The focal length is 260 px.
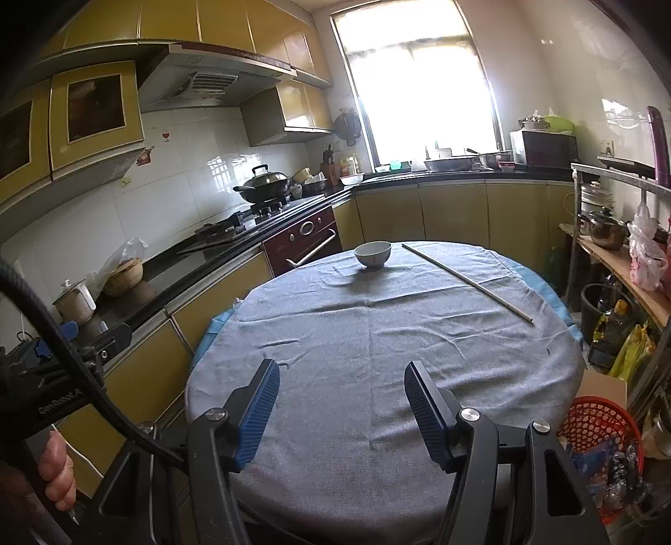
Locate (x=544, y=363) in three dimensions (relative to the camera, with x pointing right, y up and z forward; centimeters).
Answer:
(32.3, -10.6, 30.2)

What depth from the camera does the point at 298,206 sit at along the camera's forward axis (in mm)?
1180

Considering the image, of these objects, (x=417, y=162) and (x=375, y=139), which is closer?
(x=417, y=162)

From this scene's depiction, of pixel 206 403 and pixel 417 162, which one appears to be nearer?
pixel 206 403

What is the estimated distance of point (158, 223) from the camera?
3.180 ft

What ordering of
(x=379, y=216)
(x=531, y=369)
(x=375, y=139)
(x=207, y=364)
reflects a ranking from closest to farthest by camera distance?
1. (x=531, y=369)
2. (x=207, y=364)
3. (x=379, y=216)
4. (x=375, y=139)

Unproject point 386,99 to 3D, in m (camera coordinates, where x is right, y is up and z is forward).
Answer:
(0.389, 1.639, 1.678)

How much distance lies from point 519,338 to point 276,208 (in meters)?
1.11

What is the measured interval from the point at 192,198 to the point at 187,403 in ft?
3.70

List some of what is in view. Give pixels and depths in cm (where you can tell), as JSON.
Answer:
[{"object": "red mesh basket", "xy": [595, 423]}, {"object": "white bowl", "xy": [372, 253], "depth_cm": 78.3}, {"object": "long thin stick", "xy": [466, 280], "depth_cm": 57.6}, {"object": "grey cloth", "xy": [378, 335], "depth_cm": 48.7}, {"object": "shelf rack", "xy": [620, 255]}]

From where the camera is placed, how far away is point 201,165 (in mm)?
1153

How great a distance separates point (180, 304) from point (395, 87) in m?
2.19

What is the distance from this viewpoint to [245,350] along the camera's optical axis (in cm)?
53.8

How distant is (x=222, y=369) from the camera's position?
49.4cm

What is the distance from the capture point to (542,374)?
285mm

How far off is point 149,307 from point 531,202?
184.3cm

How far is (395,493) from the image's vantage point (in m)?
0.22

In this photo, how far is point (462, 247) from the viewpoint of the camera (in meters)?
0.76
